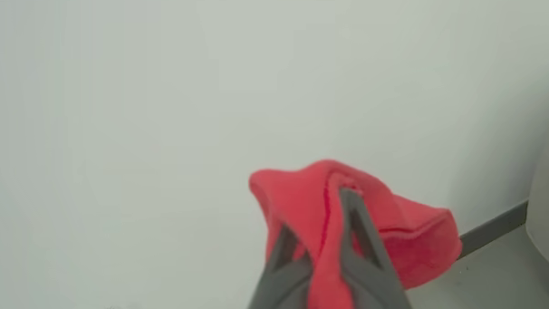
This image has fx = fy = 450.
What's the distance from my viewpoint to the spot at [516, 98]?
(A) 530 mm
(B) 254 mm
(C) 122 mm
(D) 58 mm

A

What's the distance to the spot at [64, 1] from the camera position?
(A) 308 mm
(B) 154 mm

A

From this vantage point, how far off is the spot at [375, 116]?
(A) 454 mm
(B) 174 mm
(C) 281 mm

A

